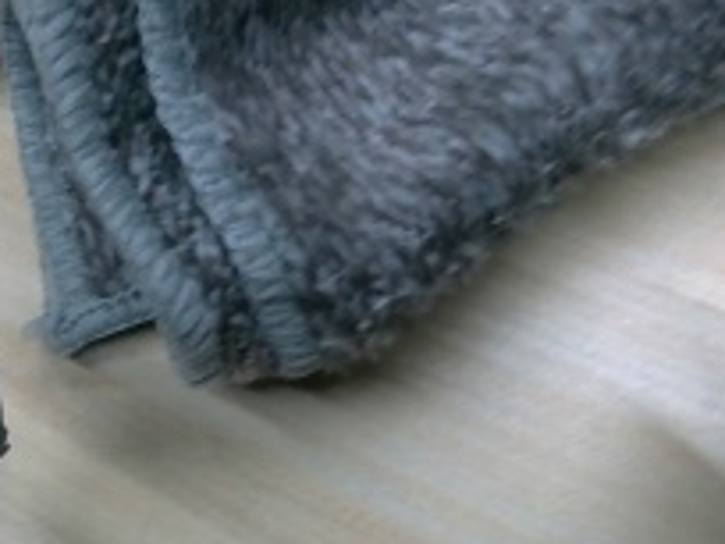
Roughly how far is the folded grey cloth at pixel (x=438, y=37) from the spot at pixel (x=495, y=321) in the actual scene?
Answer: about 4 cm
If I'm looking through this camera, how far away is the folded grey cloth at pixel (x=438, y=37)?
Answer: about 11 cm
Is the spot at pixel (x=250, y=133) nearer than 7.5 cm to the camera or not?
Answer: nope
